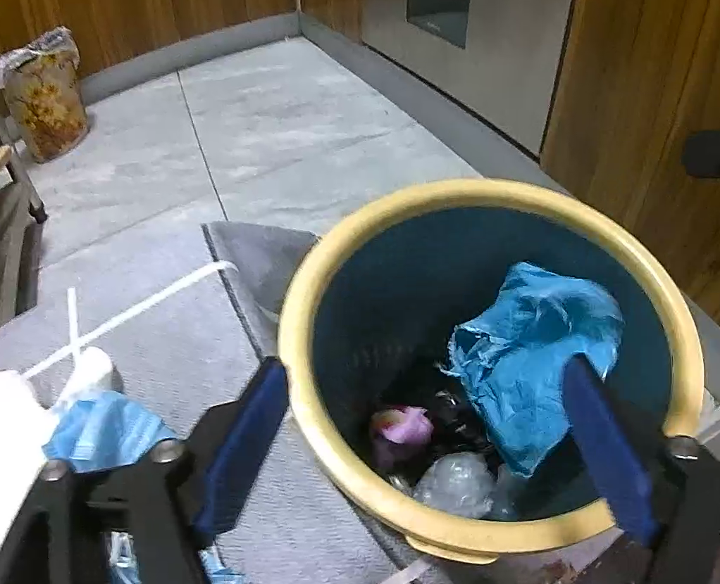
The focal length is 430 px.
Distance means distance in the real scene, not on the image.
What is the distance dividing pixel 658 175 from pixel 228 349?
18.60 inches

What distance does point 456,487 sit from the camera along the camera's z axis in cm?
31.3

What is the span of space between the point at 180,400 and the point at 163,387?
0.65 inches

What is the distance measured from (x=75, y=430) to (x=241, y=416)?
0.522ft

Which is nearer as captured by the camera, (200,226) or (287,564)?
(287,564)

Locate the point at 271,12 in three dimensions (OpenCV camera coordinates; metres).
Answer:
(-0.319, -0.887, 1.170)

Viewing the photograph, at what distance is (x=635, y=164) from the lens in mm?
421

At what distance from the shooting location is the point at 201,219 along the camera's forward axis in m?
0.709

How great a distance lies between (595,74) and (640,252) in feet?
0.964

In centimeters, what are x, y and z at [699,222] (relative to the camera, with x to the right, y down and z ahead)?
(37.3, -7.0, 36.6)

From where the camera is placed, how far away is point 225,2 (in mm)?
1073

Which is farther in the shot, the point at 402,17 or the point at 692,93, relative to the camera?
the point at 402,17

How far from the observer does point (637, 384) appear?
25.3cm

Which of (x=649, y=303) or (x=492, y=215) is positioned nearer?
(x=649, y=303)

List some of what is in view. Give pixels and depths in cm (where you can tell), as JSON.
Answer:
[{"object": "bin", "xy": [380, 296], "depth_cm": 32.8}, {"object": "purple scrap", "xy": [403, 426], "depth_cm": 36.3}, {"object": "mat", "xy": [301, 552], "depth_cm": 19.0}, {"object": "crumpled blue sheet", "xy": [533, 362]}]

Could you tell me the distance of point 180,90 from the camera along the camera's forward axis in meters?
1.077

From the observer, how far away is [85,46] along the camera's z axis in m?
0.950

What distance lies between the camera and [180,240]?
1.097 ft
